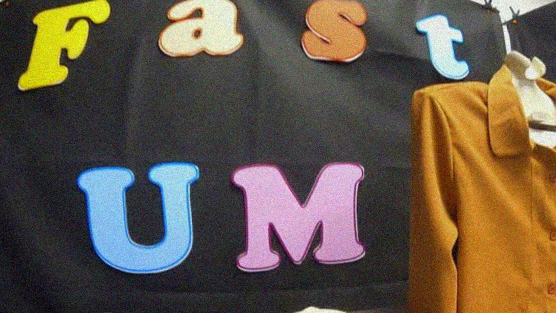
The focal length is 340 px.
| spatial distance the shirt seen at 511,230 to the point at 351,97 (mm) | 665 |
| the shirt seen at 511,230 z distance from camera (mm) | 358 |
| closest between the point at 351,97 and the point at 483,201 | point at 483,201 |
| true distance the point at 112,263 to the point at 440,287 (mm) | 770 |
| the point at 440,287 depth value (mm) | 356 |
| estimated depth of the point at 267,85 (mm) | 902 |
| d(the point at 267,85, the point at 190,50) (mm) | 242 |
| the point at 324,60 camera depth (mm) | 946 |
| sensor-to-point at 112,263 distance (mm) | 770 |
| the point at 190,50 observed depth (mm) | 875 |
